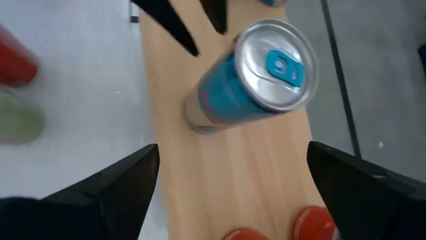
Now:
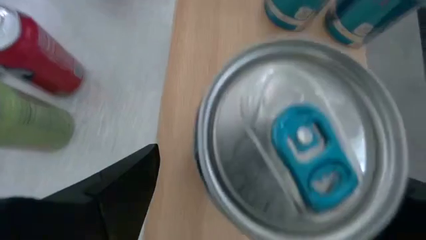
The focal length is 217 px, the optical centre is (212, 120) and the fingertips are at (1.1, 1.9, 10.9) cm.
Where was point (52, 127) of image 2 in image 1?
[27, 118]
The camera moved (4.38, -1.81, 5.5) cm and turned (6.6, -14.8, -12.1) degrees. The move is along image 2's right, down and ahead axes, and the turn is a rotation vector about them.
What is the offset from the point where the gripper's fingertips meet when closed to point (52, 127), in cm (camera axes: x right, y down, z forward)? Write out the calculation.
Match in image 1: (27, 118)
Lens distortion: small
With the camera's turn undone = (27, 118) rotated by (-6.6, 14.8, 12.1) degrees = (109, 114)
Parallax in x = 109 - 52 = 57 px
Pixels from centre = 109 - 212 = -103 px
Depth = (focal length · move right - pixels from centre · move ahead) / parallax = (217 · 4.38 - (-103) · 5.5) / 57 = (950.46 - (-566.5)) / 57 = 1516.96 / 57 = 26.6 cm
Right of the camera ≈ -19.8 cm
Down from the camera ≈ 1.0 cm
Offset = (right, down, depth) - fingertips = (-19.8, 1.0, 26.6) - (1.1, 1.9, 10.9) = (-20.9, -0.9, 15.7) cm
Between the fingers? no
